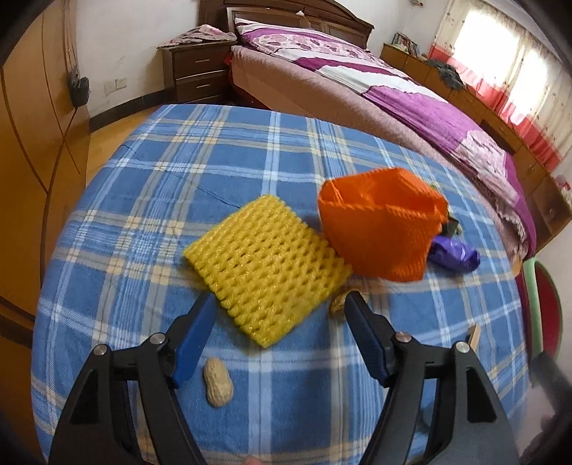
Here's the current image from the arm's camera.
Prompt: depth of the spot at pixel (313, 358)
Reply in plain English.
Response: Looks like 11.6 cm.

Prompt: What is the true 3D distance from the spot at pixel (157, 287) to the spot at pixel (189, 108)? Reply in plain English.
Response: Around 24.5 cm, point to point.

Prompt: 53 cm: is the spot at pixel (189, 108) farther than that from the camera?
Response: No

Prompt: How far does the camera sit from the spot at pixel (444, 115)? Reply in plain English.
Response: Somewhere near 83.0 cm.

